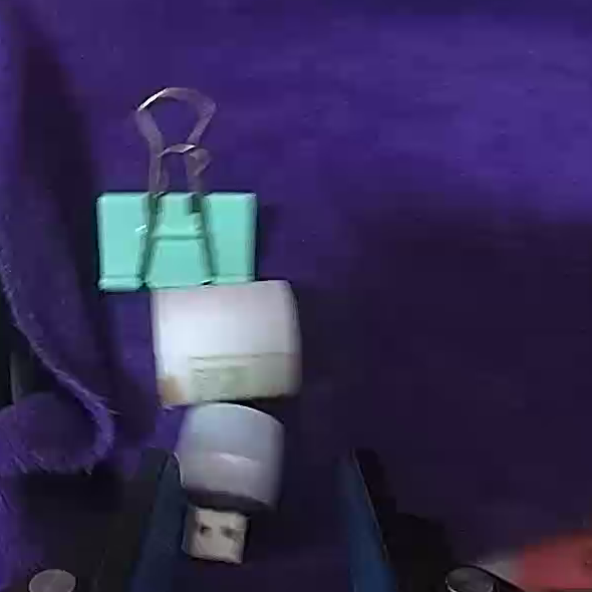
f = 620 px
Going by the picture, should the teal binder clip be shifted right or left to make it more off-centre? left
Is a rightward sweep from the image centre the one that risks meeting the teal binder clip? no
